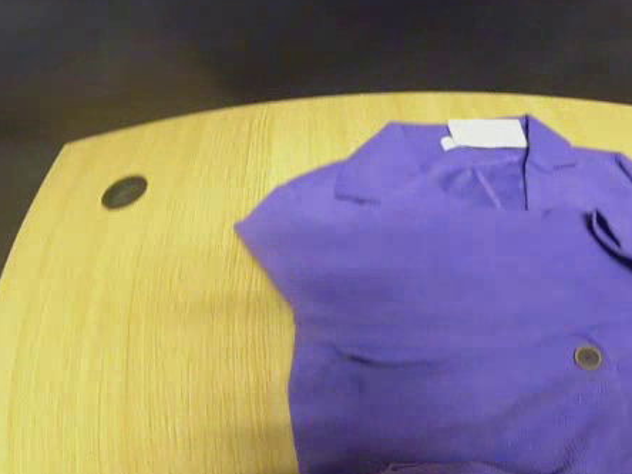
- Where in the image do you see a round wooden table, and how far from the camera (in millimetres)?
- (137, 370), 344mm
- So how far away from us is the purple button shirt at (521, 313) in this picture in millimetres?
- approx. 332mm
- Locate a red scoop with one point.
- There isn't a red scoop in this view.
